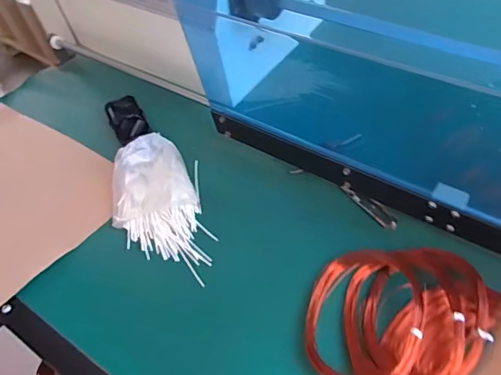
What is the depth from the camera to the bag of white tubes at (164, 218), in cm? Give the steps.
Edge pixels: (139, 136), (202, 286)
True size across the view ≈ 21.5 cm
Size in the image = √((202 - 139)² + (286 - 136)²) = 163 px
Focal length ≈ 430 px
Distance from the camera = focal length · true size / size in the image = 430 · 21.5 / 163 = 56.7 cm
